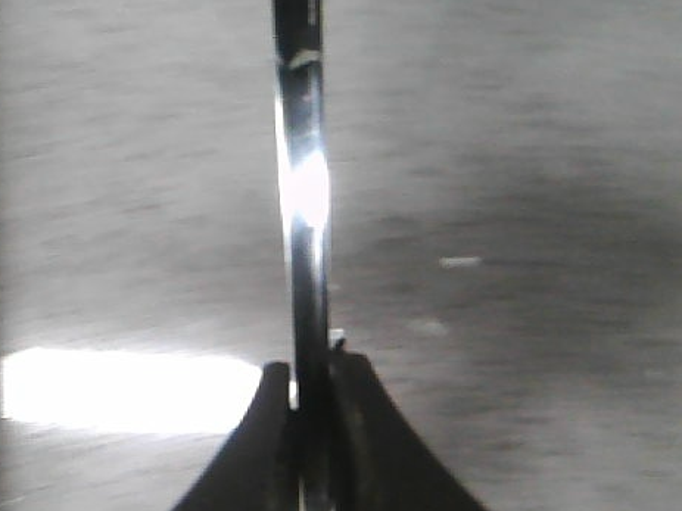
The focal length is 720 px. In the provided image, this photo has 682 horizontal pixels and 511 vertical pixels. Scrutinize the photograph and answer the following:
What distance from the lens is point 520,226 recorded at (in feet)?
0.691

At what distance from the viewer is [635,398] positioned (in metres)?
0.214

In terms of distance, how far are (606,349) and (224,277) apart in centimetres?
11.1

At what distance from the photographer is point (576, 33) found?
0.207m

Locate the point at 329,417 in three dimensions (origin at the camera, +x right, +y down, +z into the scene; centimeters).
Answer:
(-0.2, 2.1, 9.4)

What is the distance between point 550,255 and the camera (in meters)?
0.211

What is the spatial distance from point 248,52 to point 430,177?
0.064 meters

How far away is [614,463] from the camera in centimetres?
21.6

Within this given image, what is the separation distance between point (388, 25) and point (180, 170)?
7.3 cm

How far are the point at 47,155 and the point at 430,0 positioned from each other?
0.390 feet

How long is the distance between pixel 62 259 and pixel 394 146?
102 mm

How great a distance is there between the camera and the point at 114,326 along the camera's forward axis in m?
0.210

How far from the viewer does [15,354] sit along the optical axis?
210 mm

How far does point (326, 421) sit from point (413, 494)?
0.74 inches

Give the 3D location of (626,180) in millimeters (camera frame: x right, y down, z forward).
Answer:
(81, -21, 210)

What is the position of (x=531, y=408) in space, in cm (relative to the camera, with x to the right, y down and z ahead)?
(5.4, 4.3, 21.4)

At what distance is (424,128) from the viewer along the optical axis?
20.8 cm

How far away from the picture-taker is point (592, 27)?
207 mm
